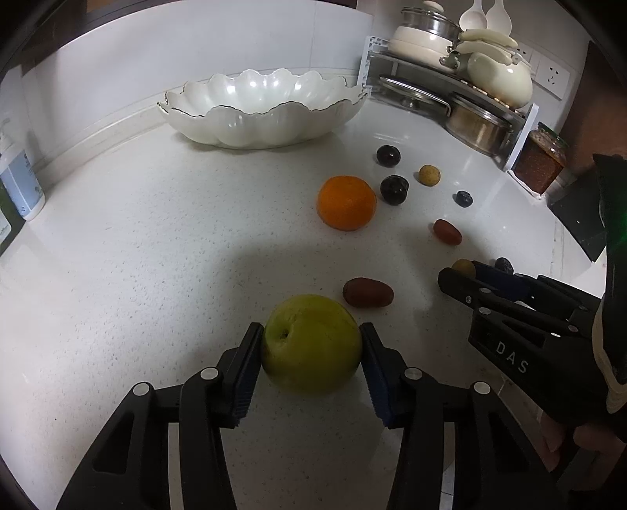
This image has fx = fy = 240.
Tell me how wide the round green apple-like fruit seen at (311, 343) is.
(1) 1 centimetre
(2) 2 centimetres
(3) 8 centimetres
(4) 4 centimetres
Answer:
4
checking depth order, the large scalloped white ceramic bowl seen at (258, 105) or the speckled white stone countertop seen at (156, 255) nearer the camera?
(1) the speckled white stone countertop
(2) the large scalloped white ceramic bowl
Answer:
1
